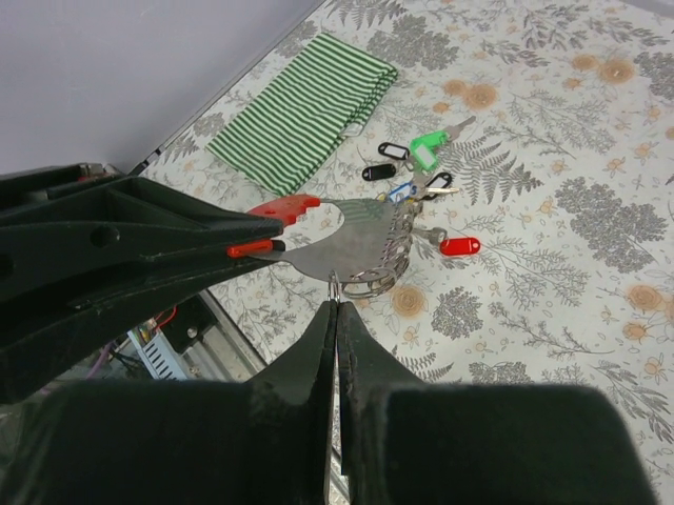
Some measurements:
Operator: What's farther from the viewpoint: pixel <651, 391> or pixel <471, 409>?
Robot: pixel <651, 391>
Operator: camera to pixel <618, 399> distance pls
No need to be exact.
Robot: 41 cm
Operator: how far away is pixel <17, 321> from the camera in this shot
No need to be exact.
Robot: 13 cm
